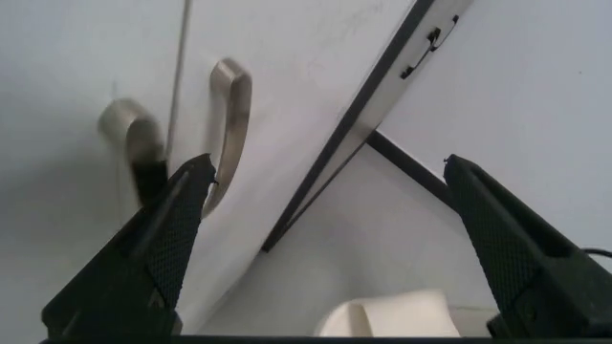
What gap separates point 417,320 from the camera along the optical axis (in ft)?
0.900

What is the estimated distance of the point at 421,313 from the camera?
278mm
